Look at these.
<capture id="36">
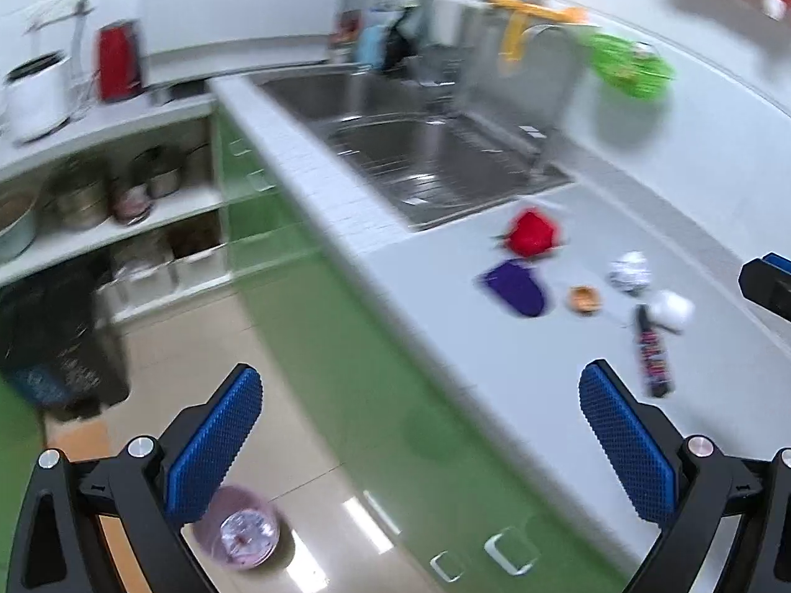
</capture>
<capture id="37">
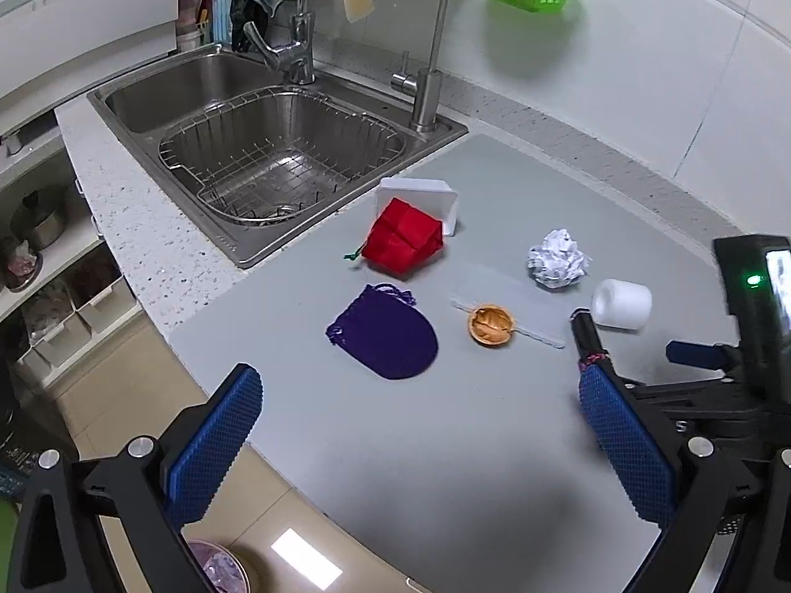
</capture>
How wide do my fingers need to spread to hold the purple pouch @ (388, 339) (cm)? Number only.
7.7

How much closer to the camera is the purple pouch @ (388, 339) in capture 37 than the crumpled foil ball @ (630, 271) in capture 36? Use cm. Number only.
15.2

